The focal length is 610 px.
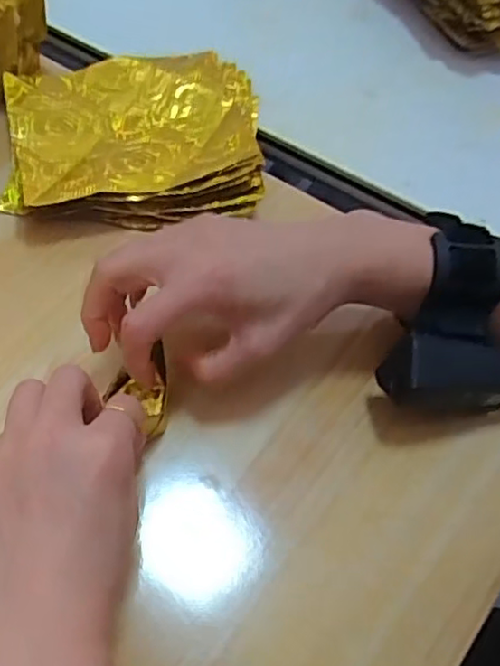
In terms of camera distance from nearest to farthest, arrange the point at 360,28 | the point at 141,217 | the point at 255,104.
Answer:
the point at 141,217 → the point at 255,104 → the point at 360,28

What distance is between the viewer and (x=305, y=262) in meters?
0.314

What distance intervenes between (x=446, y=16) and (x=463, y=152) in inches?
4.04

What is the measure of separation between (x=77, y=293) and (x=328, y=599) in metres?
0.229

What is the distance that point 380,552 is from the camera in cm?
30.4

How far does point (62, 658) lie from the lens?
0.199 meters

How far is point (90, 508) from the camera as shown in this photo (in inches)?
8.72

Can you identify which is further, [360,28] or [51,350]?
[360,28]

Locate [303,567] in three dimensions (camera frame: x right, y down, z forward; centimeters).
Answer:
(2.6, 11.7, 29.3)

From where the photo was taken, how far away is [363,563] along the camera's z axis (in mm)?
299

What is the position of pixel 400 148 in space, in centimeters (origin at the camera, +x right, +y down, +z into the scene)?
(10.3, -12.6, 50.1)

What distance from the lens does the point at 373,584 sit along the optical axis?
0.295m

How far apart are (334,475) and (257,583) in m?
0.070

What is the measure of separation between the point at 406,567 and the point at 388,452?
0.200 ft

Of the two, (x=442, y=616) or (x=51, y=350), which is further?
(x=51, y=350)

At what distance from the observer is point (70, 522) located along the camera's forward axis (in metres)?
0.218

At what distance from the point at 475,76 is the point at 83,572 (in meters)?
0.471

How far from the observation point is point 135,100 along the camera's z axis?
17.63 inches

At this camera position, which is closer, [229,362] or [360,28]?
[229,362]

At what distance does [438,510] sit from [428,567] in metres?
0.031

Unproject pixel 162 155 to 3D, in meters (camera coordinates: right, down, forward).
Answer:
(-0.060, -0.110, 0.417)

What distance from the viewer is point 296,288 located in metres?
0.305

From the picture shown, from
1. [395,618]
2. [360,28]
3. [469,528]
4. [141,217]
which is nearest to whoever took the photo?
[395,618]
